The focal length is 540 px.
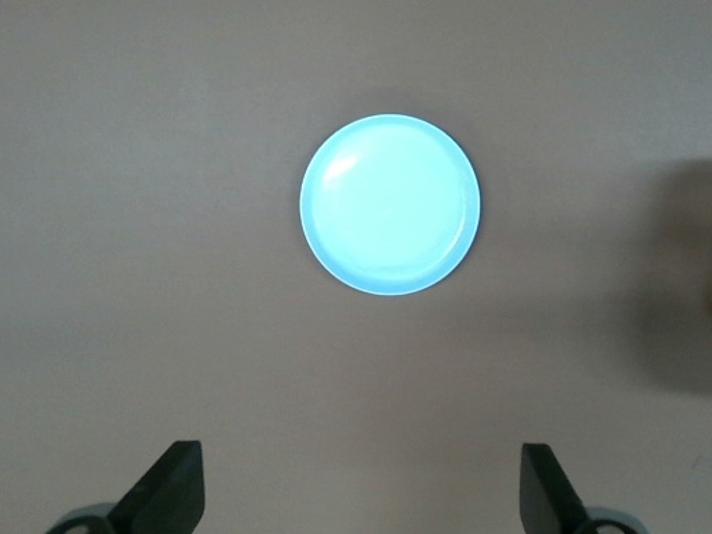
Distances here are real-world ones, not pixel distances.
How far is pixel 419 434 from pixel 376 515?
114 mm

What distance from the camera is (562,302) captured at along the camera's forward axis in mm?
572

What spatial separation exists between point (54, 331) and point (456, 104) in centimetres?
51.3

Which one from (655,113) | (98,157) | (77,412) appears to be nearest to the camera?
(655,113)

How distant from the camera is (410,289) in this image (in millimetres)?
568

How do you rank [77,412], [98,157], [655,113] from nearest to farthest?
[655,113], [98,157], [77,412]

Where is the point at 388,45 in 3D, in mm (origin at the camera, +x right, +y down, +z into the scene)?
(34, -227, 550)

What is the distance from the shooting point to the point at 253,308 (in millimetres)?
606

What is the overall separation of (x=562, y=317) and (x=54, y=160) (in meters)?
0.576

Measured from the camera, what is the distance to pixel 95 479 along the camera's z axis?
2.155 ft

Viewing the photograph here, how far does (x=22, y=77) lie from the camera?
592 mm

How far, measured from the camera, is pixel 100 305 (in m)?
0.623

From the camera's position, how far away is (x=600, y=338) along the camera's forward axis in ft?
1.881

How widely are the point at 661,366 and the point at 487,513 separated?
26.1cm

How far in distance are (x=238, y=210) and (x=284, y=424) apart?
248mm

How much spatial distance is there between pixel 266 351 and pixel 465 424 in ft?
0.785

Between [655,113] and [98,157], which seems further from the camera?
[98,157]

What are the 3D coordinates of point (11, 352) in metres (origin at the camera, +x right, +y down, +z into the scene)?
(-0.393, 0.098, 0.642)

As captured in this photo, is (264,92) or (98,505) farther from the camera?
(98,505)

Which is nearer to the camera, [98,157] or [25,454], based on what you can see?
[98,157]

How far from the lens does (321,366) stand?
60.8cm

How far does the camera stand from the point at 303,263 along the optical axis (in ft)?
1.944

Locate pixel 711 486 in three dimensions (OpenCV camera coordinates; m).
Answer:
(0.409, 0.253, 0.586)
